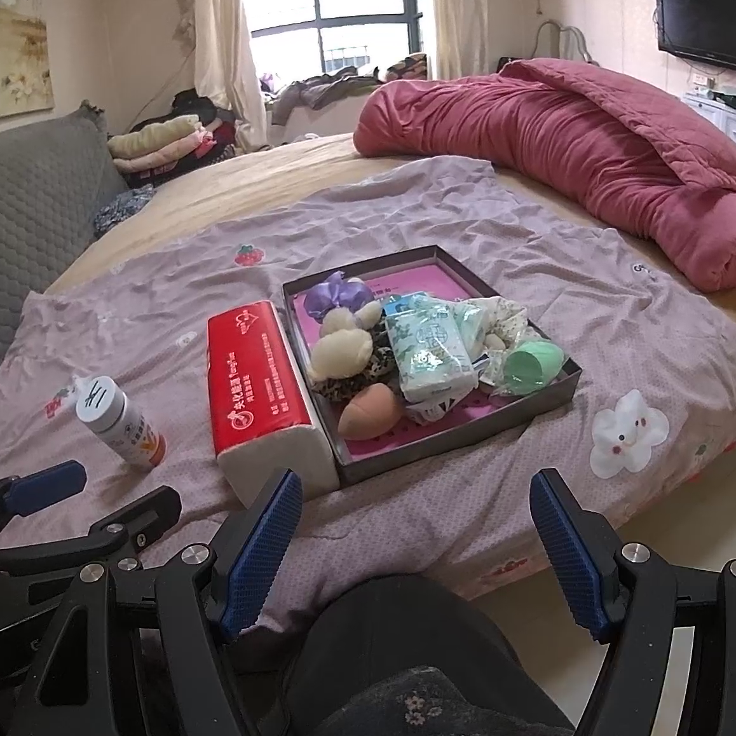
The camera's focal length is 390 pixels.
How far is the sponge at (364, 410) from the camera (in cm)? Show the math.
Real span ≈ 3.9 cm
Edge pixels: (353, 397), (384, 434)
Span in pixels = √((384 − 353)² + (434 − 397)²) = 48 px
Distance from the camera = focal length × real span / span in pixels = 390 × 3.9 / 48 = 31.7 cm
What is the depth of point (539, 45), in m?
2.552
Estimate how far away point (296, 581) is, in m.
0.257
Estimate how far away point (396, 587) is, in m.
0.262
